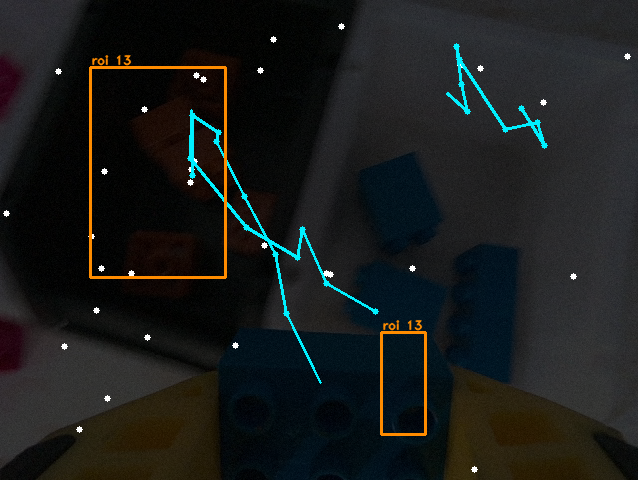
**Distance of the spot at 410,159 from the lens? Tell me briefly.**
About 19.7 centimetres.

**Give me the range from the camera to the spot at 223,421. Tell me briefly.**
Looks like 6.8 centimetres.

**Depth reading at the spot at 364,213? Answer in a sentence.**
It's 22.5 centimetres away.

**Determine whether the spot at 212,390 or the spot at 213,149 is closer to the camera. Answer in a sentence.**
The spot at 212,390 is in front.

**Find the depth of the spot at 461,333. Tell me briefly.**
Looks like 18.3 centimetres.

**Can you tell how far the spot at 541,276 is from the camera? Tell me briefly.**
18.9 centimetres, roughly.

